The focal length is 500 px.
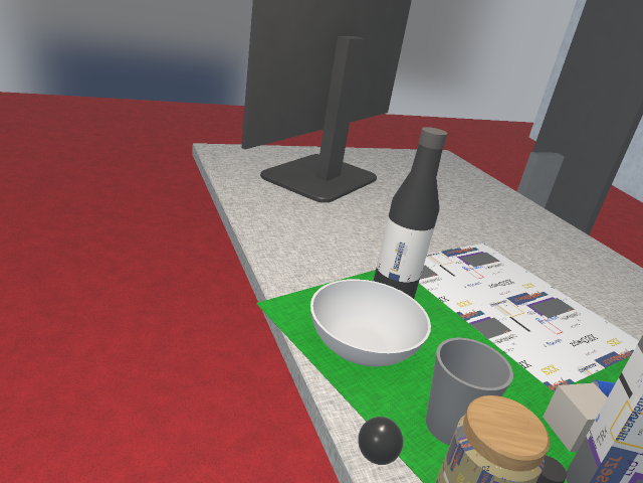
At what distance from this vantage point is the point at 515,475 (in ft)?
1.131

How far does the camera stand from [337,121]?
961mm

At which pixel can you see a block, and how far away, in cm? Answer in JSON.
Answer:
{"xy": [574, 412], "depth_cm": 48.9}

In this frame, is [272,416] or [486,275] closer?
[486,275]

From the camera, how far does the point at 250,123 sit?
2.606 ft

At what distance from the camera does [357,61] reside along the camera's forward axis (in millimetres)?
940

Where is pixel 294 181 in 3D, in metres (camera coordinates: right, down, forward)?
(-0.052, -0.117, 0.988)

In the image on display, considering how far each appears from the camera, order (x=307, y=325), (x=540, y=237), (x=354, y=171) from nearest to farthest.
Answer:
(x=307, y=325)
(x=540, y=237)
(x=354, y=171)

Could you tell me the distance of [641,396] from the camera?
37.6 cm

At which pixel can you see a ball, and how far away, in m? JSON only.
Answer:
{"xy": [380, 441], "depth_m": 0.427}

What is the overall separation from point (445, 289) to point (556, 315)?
0.157 m

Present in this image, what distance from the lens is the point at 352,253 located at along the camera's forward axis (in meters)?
0.786

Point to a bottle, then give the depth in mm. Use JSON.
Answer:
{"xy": [412, 217], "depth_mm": 610}

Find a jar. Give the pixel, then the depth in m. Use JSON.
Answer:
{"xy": [495, 444], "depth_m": 0.344}

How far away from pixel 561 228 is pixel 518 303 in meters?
0.359

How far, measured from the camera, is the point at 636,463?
1.325ft

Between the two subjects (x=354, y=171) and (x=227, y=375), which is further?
(x=227, y=375)

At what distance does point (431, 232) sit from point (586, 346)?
0.834ft

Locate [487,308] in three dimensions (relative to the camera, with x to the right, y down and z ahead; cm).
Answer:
(23.1, 9.3, 70.2)

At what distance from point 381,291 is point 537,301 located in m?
0.267

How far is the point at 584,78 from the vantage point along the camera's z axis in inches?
92.23
